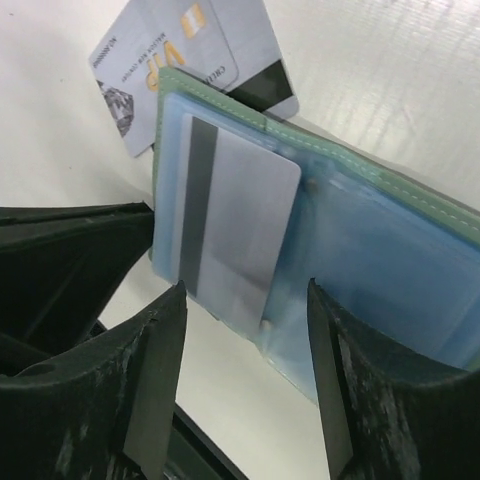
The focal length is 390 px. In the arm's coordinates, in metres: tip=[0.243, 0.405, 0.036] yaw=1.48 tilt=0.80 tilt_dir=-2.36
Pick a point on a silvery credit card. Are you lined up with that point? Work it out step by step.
Silvery credit card: pixel (240, 226)
Going straight down, the gripper lands at: (270, 279)
Gap right in the picture ≈ -0.014 m
Gap up in the picture ≈ 0.021 m
Picture right, in the arm's axes = (cos(yaw), sin(yaw)) = (cos(1.48), sin(1.48)) = (0.091, 0.996)
Picture up, in the arm's axes = (-sin(yaw), cos(yaw)) = (-0.996, 0.091)
Move = gap right × picture right + gap up × picture up = -0.014 × (0.091, 0.996) + 0.021 × (-0.996, 0.091) = (-0.022, -0.012) m
Goal = tip + move = (0.243, 0.405) + (-0.022, -0.012) = (0.221, 0.393) m
Length of the move = √((-0.022)² + (-0.012)²) = 0.025 m
Lined up (within 0.02 m)? 0.025 ≥ 0.02, so no
